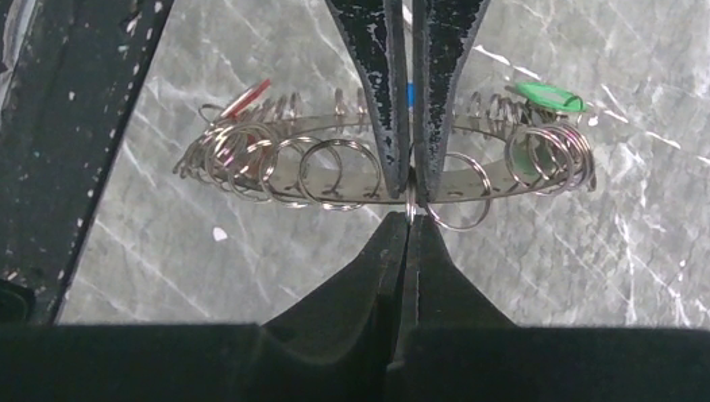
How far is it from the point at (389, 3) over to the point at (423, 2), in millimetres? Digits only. 6
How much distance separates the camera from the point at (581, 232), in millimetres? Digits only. 372
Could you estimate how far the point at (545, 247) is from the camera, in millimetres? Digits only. 377
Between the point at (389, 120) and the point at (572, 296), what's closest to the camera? point at (389, 120)
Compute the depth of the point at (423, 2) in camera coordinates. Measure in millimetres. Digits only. 101
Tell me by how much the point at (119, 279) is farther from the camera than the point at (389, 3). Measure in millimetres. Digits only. 294
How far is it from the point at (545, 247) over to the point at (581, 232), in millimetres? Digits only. 25
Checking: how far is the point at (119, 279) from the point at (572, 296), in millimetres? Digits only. 296
